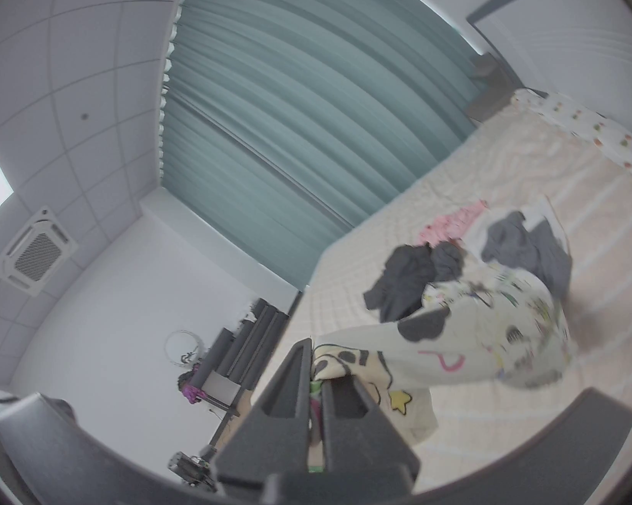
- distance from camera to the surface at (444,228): 621 millimeters.
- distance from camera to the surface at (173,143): 1916 millimeters.
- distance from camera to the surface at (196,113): 1531 millimeters.
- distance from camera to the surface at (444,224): 633 millimeters.
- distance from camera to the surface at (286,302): 3058 millimeters.
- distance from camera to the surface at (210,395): 2072 millimeters.
